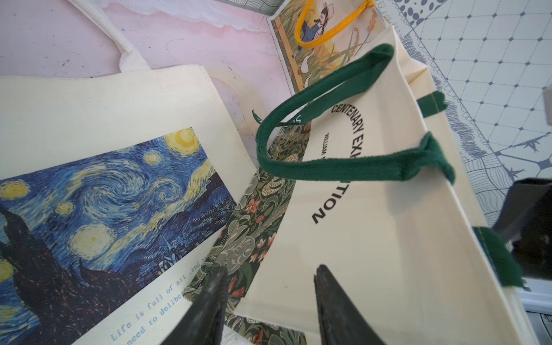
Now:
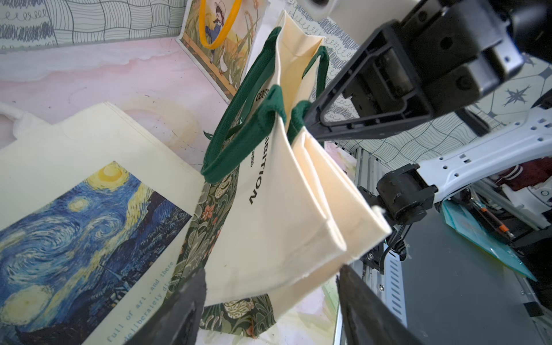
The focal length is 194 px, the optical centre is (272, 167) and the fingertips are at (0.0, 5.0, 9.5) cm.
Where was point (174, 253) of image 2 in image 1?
[215, 237]
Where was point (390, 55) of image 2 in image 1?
out of view
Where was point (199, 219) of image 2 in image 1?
[242, 210]
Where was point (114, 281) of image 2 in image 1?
[164, 249]
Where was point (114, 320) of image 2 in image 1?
[157, 288]
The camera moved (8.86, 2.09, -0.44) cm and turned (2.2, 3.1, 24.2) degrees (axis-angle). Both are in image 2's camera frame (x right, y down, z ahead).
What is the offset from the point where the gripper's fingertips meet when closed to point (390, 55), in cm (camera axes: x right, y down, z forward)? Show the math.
Match in image 1: out of view, so can't triangulate
Depth by eye ≈ 12.5 cm
Right of the camera ≈ 7.6 cm
Down from the camera ≈ -6.8 cm
From the fingertips = (right, down, depth) − fingertips = (7.6, -6.8, 12.5) − (0.0, 5.0, 9.5) = (7.6, -11.8, 3.0) cm
Is that point where the fingertips would close? no
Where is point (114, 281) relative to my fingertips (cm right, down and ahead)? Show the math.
Match in image 1: (164, 249)
Lens distortion: small
Corrected for the turn = (164, 249) rotated by (-2.2, -3.1, -24.2) degrees = (195, 302)
Parallax in x = 195 − 114 = 81 px
Pixels from centre = 195 − 272 = -77 px
Depth = (focal length × move right − pixels from centre × move ahead) / parallax = (194 × 8.86 − (-77) × (-0.44)) / 81 = (1718.84 − 33.88) / 81 = 1684.96 / 81 = 20.8 cm
Right of the camera ≈ -16.9 cm
Down from the camera ≈ 11.4 cm
From the fingertips = (right, down, depth) − fingertips = (-16.9, 11.4, 20.8) − (0.0, 5.0, 9.5) = (-16.9, 6.4, 11.3) cm
Is that point where the fingertips would close? no
